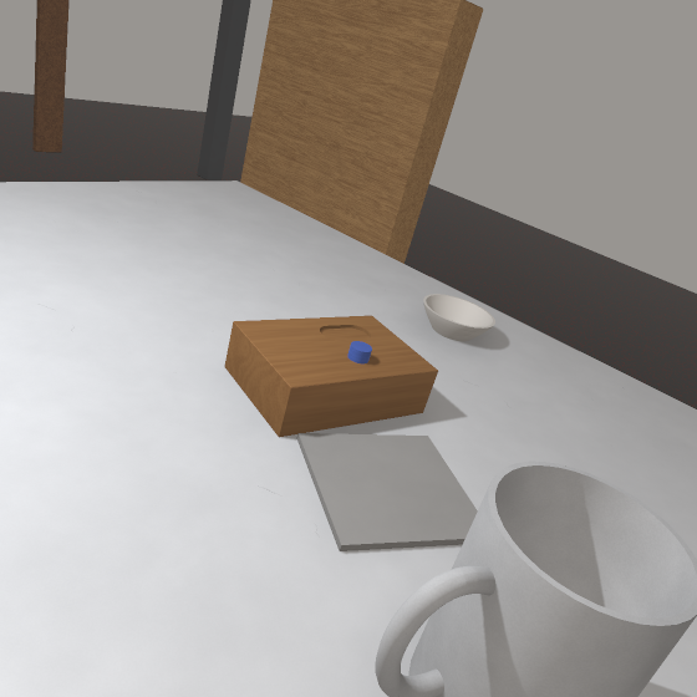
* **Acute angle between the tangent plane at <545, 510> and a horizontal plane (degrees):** 90°
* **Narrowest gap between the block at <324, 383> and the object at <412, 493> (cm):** 0.4 centimeters
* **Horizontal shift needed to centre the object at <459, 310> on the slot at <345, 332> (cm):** 20.3 centimeters
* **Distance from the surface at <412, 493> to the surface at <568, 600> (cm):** 20.0 centimeters
